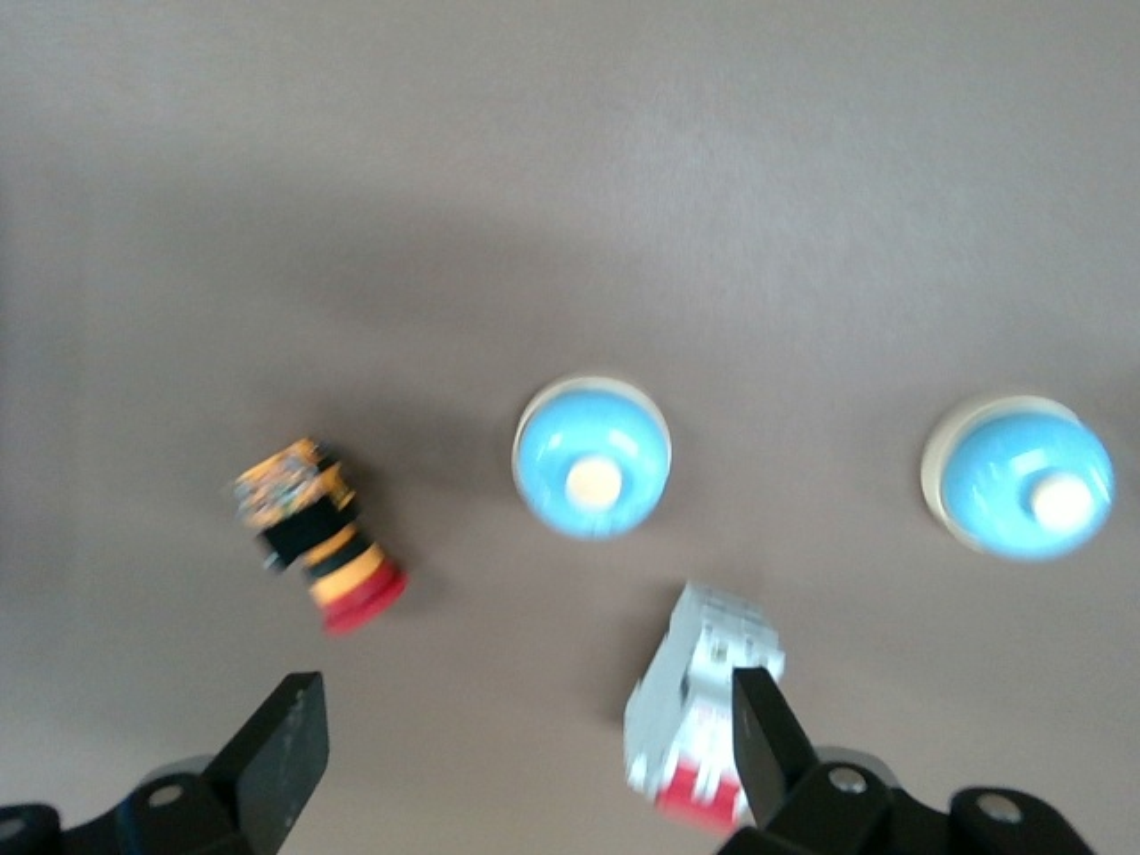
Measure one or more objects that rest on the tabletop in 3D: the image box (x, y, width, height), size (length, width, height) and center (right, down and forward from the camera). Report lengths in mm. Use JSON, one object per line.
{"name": "blue round button", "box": [513, 378, 159, 162], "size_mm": [58, 55, 41], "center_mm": [9, 11, 270]}
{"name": "blue round button", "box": [935, 397, 178, 164], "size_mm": [60, 51, 42], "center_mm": [174, 19, 266]}
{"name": "orange and black toy", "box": [235, 438, 171, 196], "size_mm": [74, 37, 35], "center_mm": [-100, 42, 285]}

